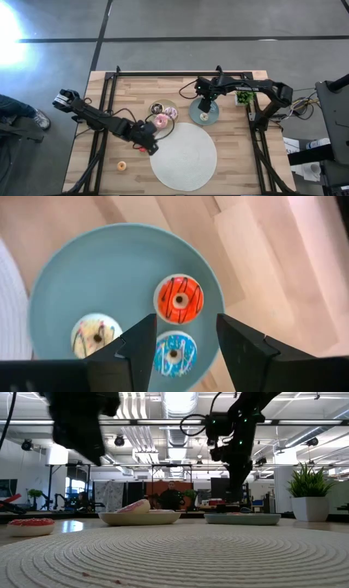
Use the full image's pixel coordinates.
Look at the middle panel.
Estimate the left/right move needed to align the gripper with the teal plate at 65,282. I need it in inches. Left by 4.5 in
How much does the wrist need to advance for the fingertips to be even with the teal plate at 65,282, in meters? ~0.067 m
